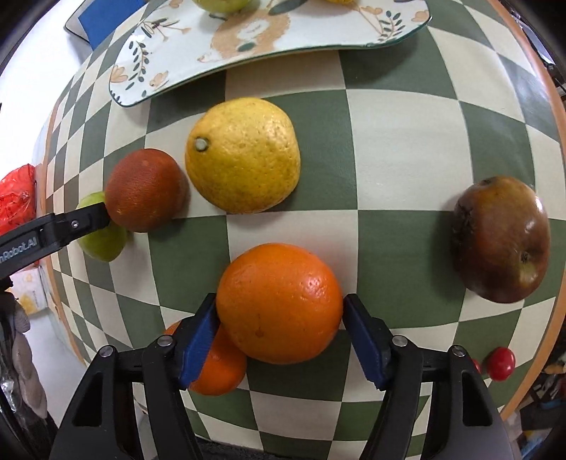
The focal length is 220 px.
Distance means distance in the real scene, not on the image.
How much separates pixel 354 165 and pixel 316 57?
8.1cm

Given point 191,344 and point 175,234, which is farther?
point 175,234

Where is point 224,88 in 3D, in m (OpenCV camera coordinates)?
(-0.041, -0.108, 0.124)

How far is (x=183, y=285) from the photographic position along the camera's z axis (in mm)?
157

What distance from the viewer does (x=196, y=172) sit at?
0.08m

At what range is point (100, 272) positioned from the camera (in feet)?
0.64

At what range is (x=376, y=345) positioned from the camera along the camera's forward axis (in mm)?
71

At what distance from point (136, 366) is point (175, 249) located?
4.14 inches

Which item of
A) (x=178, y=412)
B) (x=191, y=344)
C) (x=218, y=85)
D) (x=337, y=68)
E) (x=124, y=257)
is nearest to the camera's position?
(x=178, y=412)

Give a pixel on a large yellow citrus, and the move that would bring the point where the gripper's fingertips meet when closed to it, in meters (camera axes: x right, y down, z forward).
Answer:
(244,155), offset (-0.015, -0.068, -0.052)

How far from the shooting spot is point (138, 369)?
0.194ft

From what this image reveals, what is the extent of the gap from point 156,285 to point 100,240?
64 mm

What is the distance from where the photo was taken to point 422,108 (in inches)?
3.74

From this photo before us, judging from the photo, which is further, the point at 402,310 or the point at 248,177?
the point at 402,310

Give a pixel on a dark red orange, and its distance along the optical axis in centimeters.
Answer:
(145,189), 10.2 centimeters

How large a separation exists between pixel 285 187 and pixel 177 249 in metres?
0.10

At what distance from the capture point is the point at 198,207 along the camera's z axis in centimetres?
14.3

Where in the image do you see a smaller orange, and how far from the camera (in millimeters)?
(219, 368), 112 millimeters

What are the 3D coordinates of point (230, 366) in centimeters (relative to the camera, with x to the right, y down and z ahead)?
(-3.2, 7.8, 11.7)

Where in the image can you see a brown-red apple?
[502, 239]

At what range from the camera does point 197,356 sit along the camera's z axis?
0.250 ft
